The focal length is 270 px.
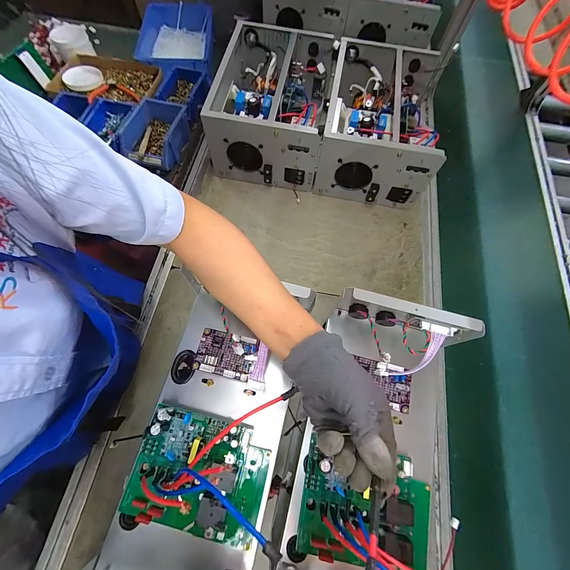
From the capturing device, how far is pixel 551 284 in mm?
672

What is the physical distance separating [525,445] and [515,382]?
0.122 meters

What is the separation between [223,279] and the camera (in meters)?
0.285

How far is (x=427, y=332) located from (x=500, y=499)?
444mm

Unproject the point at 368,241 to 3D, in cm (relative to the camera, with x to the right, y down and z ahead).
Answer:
(21.5, -11.1, 69.5)

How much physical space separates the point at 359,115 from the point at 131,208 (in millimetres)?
616

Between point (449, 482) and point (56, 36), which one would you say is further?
point (56, 36)

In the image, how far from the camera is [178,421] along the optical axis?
1.159 ft

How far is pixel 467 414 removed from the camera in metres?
0.567

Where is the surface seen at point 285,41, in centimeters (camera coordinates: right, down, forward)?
(0.2, -66.2, 73.7)

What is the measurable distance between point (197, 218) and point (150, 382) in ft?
1.363

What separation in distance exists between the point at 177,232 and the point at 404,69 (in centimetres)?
81.3

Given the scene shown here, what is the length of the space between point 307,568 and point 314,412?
25.5cm

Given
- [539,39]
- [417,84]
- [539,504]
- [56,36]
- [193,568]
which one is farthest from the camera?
[56,36]

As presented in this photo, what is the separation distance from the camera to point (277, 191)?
2.445ft

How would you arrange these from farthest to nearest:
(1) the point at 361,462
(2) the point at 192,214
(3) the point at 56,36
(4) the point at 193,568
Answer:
1. (3) the point at 56,36
2. (4) the point at 193,568
3. (2) the point at 192,214
4. (1) the point at 361,462

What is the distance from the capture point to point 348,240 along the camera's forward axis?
69.5 cm

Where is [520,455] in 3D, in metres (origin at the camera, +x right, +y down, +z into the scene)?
(0.476, 0.344, 0.548)

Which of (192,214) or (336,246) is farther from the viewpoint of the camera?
(336,246)

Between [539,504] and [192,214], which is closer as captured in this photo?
[192,214]

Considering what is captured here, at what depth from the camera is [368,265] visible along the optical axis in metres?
0.665

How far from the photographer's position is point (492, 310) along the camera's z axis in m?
0.667

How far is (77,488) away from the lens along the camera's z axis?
1.566ft
